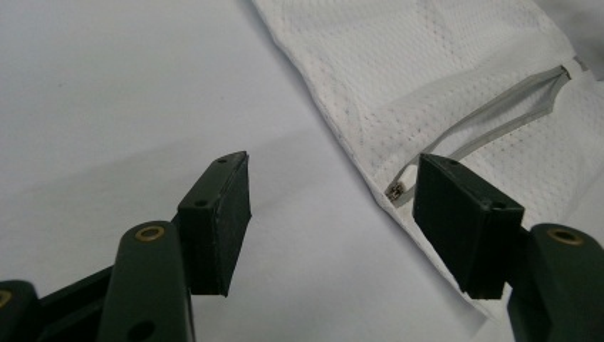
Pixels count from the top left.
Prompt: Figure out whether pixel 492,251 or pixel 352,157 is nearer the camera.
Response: pixel 492,251

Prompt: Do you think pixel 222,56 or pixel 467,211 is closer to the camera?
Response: pixel 467,211

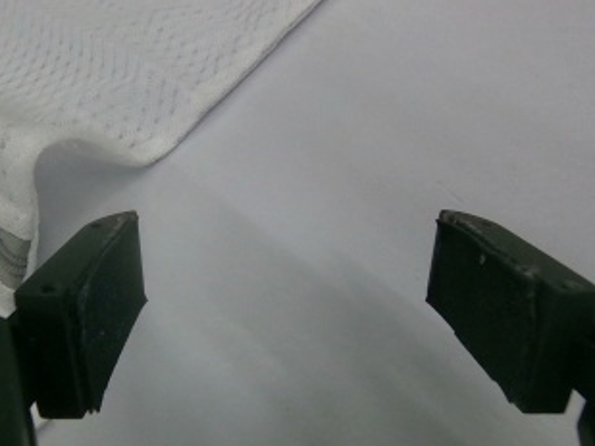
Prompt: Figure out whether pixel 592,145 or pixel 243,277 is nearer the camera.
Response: pixel 243,277

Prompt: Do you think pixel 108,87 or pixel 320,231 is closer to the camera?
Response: pixel 320,231

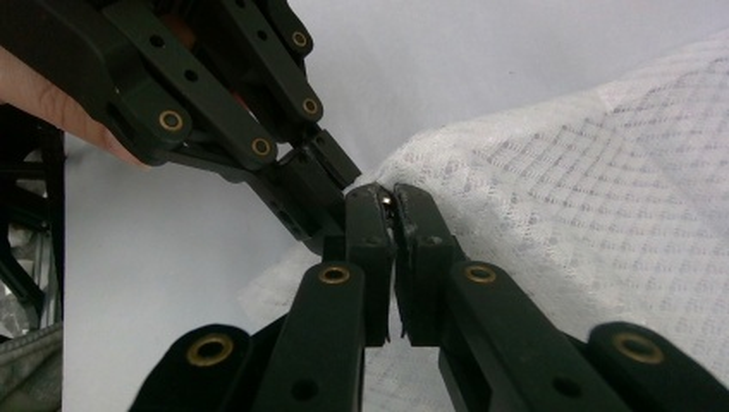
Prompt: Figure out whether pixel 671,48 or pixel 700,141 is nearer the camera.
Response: pixel 700,141

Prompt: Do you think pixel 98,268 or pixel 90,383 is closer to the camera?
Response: pixel 90,383

